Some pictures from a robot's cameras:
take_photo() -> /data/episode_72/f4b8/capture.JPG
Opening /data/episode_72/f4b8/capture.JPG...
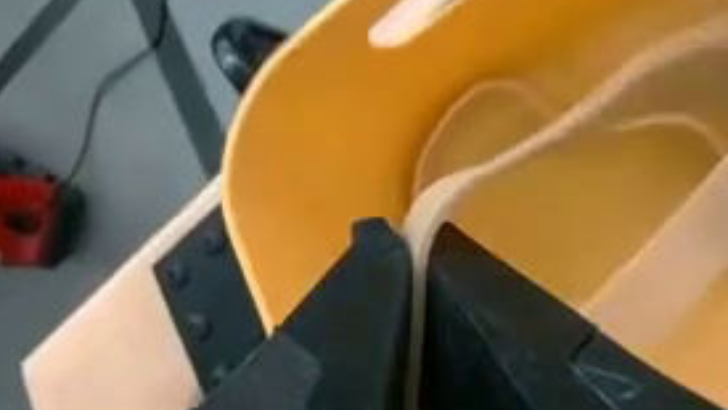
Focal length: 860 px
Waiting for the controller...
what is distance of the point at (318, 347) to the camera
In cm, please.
Close to 7 cm.
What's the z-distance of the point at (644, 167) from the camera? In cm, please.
Maybe 22 cm.
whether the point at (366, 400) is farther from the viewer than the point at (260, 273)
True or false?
False
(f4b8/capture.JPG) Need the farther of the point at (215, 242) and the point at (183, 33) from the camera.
The point at (183, 33).
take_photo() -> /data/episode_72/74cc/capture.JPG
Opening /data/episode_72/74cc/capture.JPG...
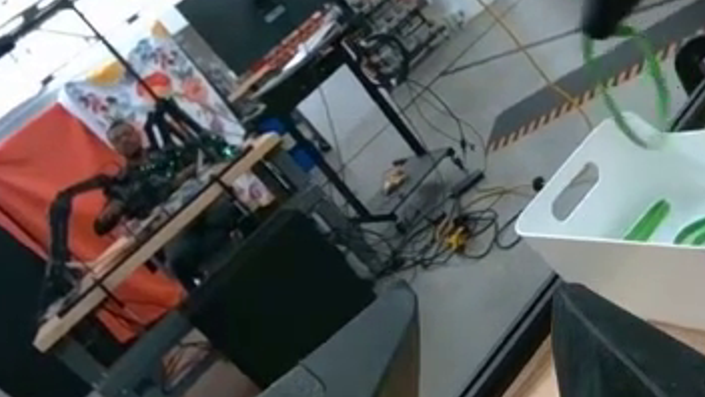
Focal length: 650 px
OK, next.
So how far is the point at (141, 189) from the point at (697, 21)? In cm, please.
Estimated: 258 cm.
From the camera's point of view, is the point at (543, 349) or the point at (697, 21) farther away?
Farther: the point at (697, 21)
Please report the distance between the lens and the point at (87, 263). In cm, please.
Roughly 283 cm.
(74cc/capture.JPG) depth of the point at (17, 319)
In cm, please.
About 426 cm from the camera.
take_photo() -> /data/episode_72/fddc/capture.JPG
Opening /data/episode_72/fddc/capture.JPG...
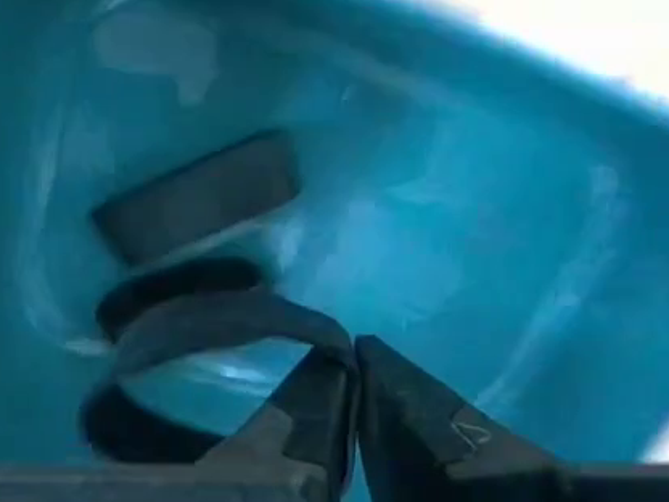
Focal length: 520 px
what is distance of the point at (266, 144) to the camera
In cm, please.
It's 15 cm away.
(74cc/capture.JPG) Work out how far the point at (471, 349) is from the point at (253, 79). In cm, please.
~182 cm
